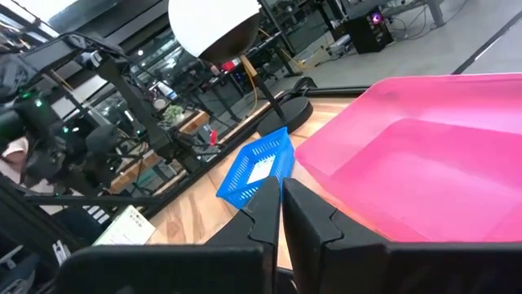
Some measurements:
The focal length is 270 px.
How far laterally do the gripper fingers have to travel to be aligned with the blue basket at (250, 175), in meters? Compared with the fingertips, the blue basket at (250, 175) sits off to the side by 0.029 m to the left.
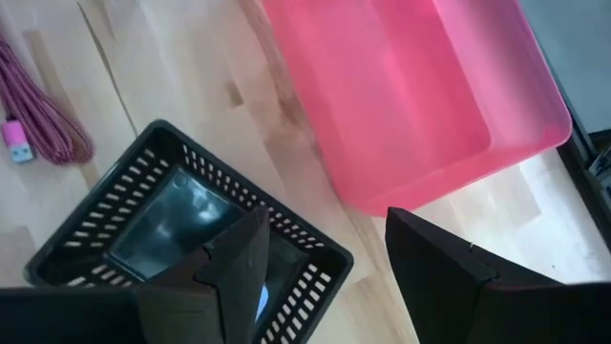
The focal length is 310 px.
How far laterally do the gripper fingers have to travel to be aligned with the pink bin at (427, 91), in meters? Compared with the fingertips, the pink bin at (427, 91) sits off to the side by 0.106 m to the right.
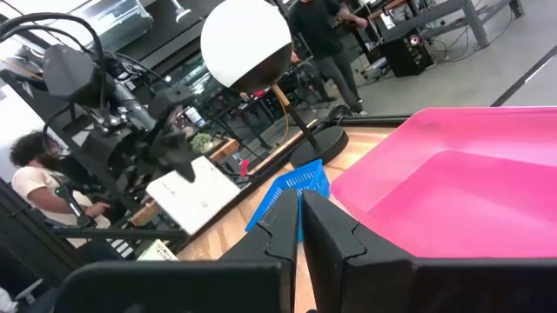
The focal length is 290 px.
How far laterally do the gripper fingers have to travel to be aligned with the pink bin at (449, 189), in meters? Compared with the fingertips, the pink bin at (449, 189) sits off to the side by 0.197 m to the right.
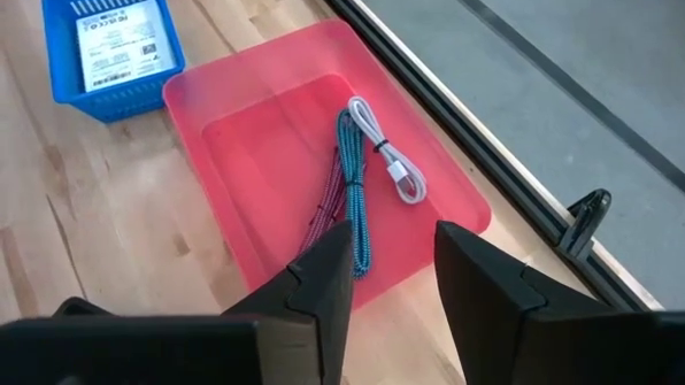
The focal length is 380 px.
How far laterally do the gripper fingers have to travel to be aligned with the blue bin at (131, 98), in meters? Compared with the fingertips, the blue bin at (131, 98) sits off to the side by 0.238 m to the left.
